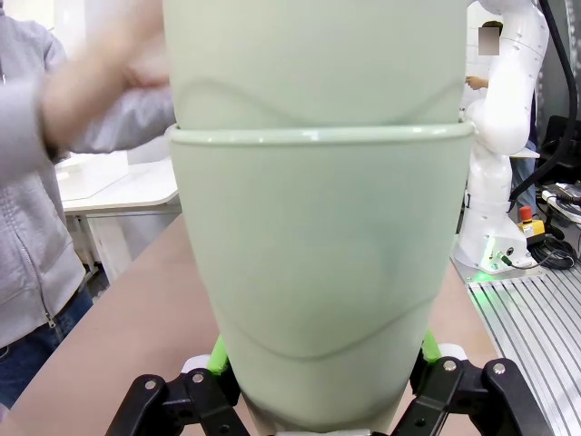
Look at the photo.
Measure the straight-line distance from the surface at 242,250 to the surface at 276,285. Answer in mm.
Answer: 11mm
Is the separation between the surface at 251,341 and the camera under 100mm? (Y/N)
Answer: Y
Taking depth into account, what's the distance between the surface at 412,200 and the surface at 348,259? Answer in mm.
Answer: 17mm
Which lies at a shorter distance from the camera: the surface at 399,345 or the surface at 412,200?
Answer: the surface at 412,200
